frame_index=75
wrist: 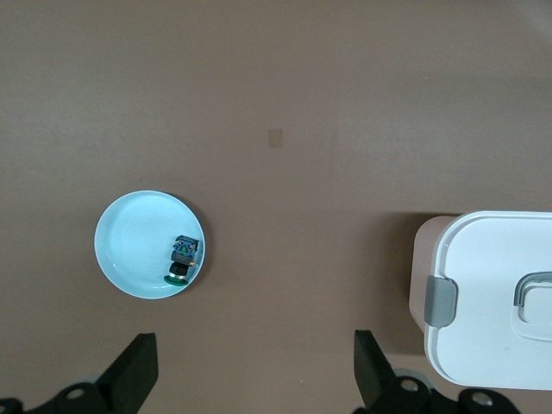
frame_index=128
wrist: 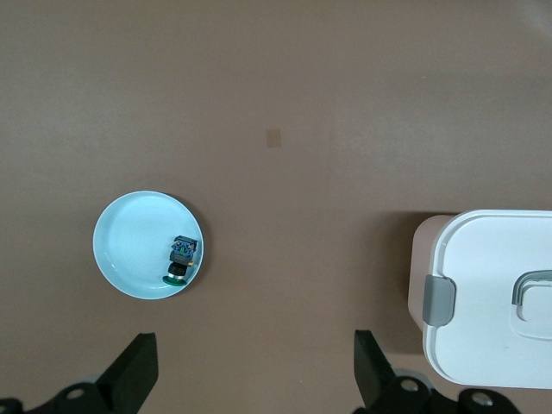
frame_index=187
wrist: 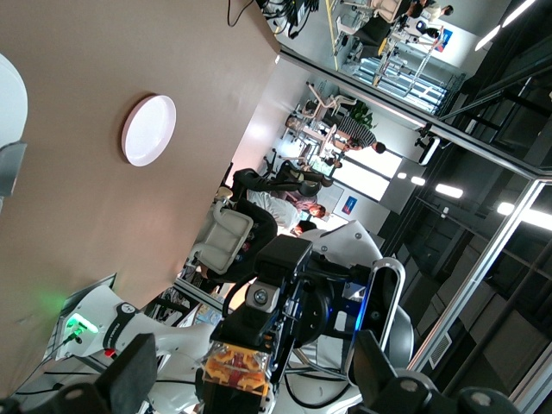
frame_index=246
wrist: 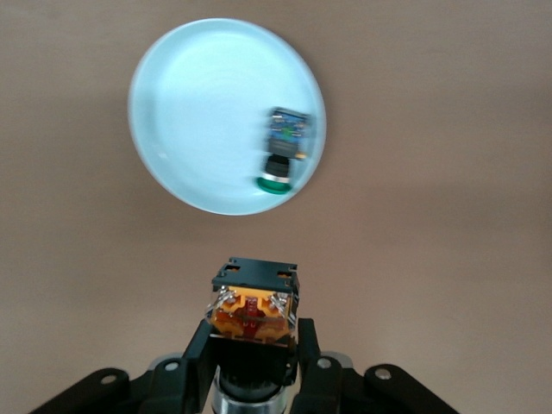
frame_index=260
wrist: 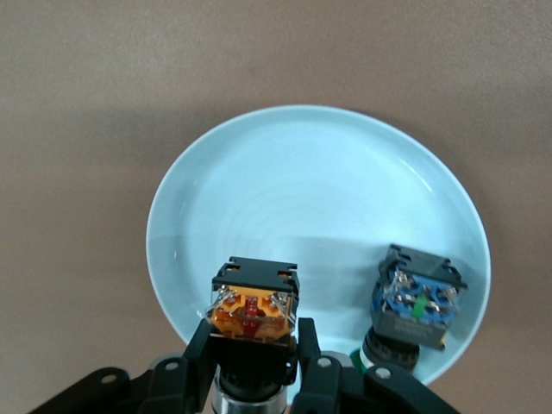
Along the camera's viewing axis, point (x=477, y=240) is 157 millimetres out.
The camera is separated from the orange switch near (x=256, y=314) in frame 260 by 129 millimetres.
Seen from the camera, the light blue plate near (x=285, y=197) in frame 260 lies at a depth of 184 millimetres.
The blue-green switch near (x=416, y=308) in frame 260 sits 161 millimetres from the camera.
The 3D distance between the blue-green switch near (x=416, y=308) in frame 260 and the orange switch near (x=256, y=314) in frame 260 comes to 82 millimetres.
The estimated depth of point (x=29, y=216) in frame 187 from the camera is 625 millimetres.
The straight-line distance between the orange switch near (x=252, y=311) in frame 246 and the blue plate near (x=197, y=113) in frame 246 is 253 millimetres.
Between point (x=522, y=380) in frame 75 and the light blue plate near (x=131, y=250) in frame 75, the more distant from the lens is the light blue plate near (x=131, y=250) in frame 75.
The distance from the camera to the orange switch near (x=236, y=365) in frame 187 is 166 millimetres.
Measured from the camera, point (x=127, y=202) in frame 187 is 922 millimetres away.
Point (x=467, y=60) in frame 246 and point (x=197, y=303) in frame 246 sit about 406 millimetres from each other.
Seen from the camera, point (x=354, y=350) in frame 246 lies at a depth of 457 millimetres.
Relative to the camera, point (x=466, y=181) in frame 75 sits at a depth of 564 millimetres.
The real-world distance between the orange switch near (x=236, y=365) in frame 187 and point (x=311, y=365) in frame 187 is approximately 194 millimetres.
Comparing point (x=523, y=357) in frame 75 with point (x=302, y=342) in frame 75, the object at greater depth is point (x=302, y=342) in frame 75.
